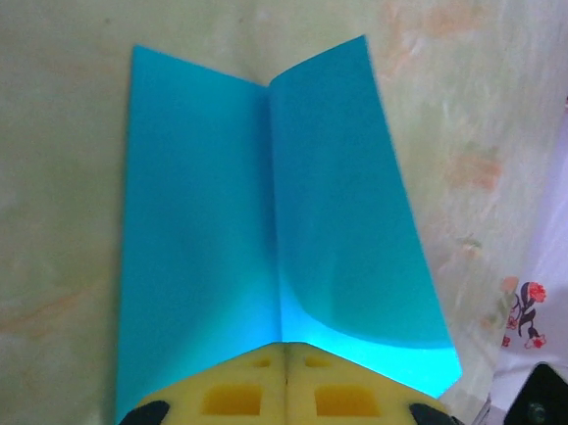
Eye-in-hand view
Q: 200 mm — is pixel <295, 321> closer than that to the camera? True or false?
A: true
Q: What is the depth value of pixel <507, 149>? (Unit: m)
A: That's 0.33 m.
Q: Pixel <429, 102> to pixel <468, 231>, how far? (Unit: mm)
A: Best guess: 143 mm.
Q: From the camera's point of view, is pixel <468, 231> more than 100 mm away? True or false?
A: true
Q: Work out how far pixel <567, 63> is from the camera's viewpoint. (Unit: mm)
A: Approximately 474 mm.
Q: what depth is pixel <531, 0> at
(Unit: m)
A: It's 0.28 m away.
